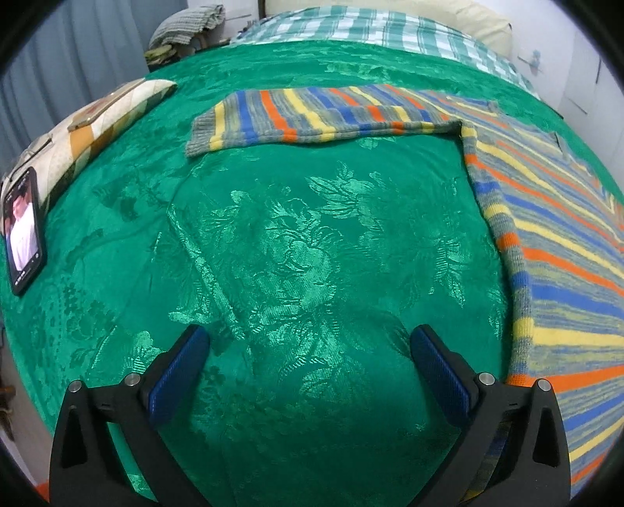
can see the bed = True
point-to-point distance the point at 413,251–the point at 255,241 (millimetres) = 82
